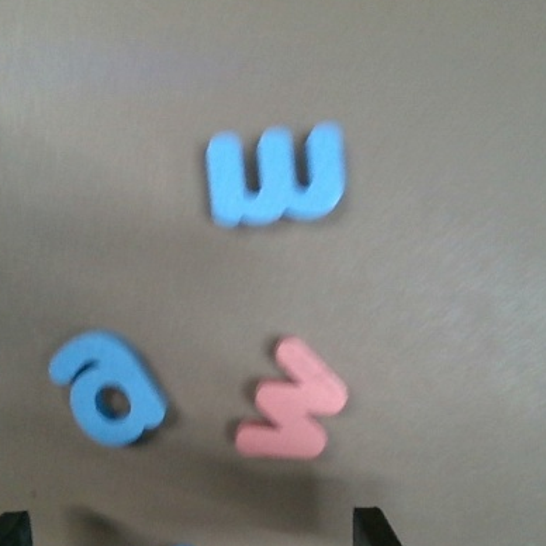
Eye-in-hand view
From the wrist camera view, how far is the blue letter near (x=234, y=204) from the fingertips? Measure in centimeters.
9.3 cm
